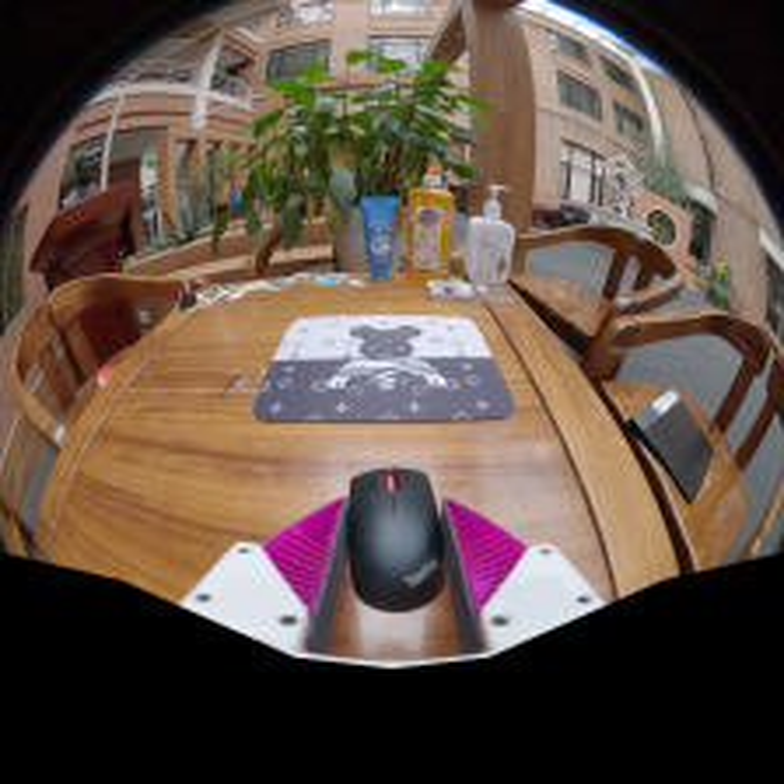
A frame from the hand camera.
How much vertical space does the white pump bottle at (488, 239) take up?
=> Its top is 132 mm up.
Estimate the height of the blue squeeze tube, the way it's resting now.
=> It stands 153 mm high.
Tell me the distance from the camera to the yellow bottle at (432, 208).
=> It's 456 mm away.
